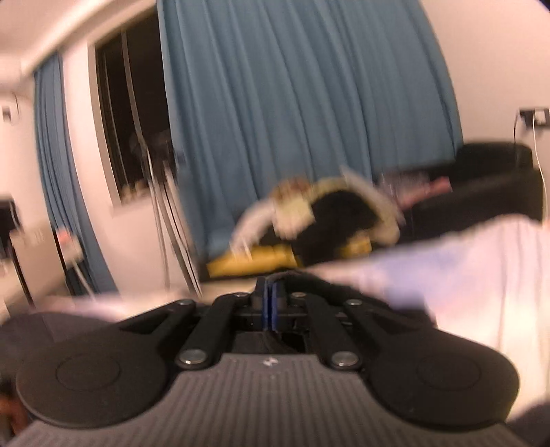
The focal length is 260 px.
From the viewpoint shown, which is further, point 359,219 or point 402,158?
point 402,158

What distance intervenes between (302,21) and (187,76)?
754 millimetres

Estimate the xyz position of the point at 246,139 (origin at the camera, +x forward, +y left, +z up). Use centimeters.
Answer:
(137.5, 12.9, 46.2)

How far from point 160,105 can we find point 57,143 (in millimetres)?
955

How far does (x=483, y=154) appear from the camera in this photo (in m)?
0.940

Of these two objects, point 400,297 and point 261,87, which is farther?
point 261,87

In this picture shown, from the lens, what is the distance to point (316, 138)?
134.3cm

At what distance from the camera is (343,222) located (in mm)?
949

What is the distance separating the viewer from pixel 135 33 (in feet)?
4.467

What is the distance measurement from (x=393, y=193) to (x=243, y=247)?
2.587ft

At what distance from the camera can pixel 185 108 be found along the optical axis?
1.331m

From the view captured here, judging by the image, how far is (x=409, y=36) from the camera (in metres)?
1.078

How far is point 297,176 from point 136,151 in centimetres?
86.8

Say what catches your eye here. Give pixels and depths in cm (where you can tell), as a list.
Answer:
- white bedsheet (481, 275): 28.9 cm
- trousers (311, 284)

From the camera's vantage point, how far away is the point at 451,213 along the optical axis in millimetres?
670

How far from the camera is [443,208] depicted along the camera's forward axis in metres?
0.674

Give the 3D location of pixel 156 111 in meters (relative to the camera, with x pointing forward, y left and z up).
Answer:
(1.520, 0.773, 0.756)
